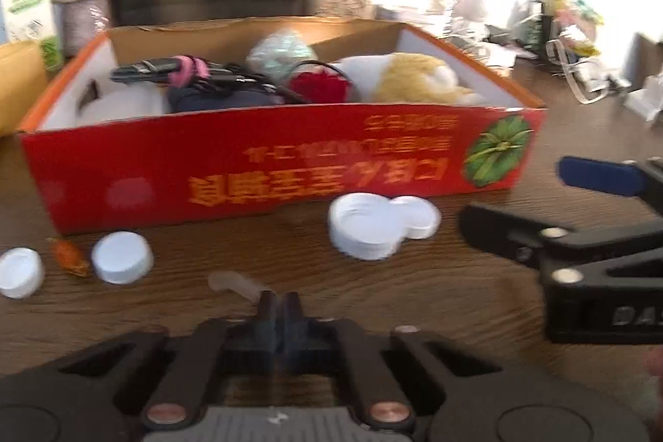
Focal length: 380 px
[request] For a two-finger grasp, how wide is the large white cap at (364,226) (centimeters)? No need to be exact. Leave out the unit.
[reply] 4
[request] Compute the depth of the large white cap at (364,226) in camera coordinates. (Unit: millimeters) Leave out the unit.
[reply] 198
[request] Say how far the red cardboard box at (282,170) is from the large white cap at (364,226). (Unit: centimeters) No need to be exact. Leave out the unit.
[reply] 5
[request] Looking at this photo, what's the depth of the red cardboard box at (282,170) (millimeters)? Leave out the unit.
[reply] 201
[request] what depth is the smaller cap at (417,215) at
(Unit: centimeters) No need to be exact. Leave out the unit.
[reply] 21
